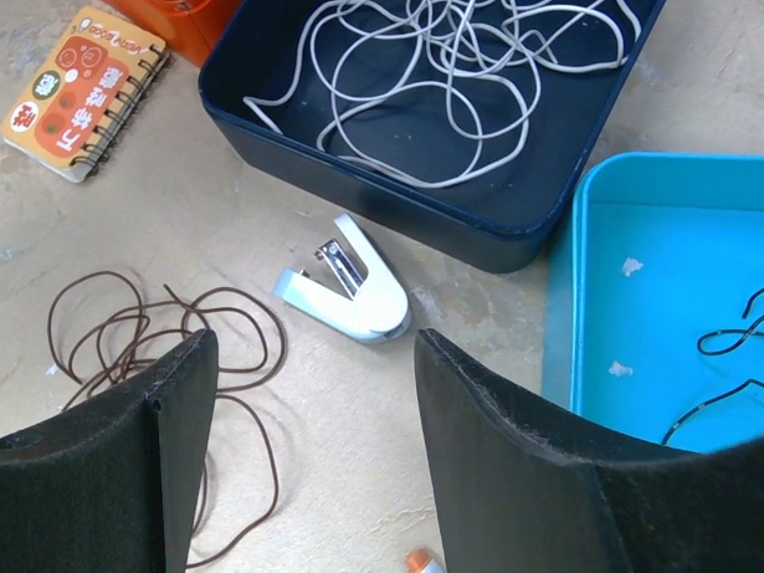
Which side should the small orange notebook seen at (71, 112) be moved toward, right or left in this photo, to come in line with the gripper?

right

So, is the navy tray seen at (444, 219) currently right of my fingers?

yep

Which is it for the small orange notebook to reach the navy tray seen at (444, 219): farther from the camera, or closer to it?

closer

Which way, up or down in the image, would the navy tray seen at (444, 219) have to slide to end up at the small orange notebook?

up

